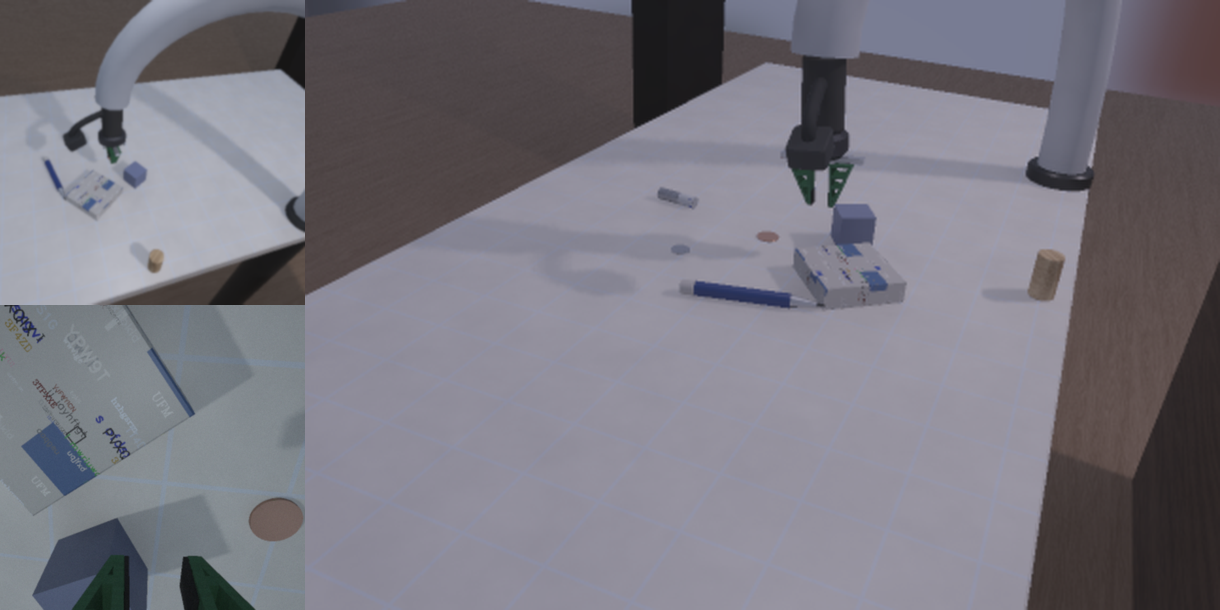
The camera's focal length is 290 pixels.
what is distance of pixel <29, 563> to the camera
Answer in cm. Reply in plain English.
The depth is 16.9 cm.
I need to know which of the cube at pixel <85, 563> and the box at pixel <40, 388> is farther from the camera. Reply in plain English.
The cube sits farther back.
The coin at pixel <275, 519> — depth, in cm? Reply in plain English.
Looks like 15.1 cm.
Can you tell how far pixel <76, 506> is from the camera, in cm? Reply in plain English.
Maybe 15.2 cm.
